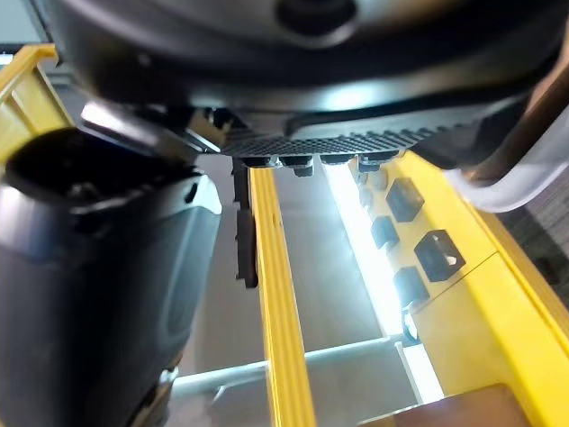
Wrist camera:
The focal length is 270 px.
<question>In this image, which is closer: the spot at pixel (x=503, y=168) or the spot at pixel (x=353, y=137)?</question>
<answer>The spot at pixel (x=353, y=137).</answer>
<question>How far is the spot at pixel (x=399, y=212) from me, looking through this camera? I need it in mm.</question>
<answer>890 mm.</answer>
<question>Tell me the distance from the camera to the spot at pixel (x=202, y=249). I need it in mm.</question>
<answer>83 mm.</answer>
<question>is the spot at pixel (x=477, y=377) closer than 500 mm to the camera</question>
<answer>No.</answer>
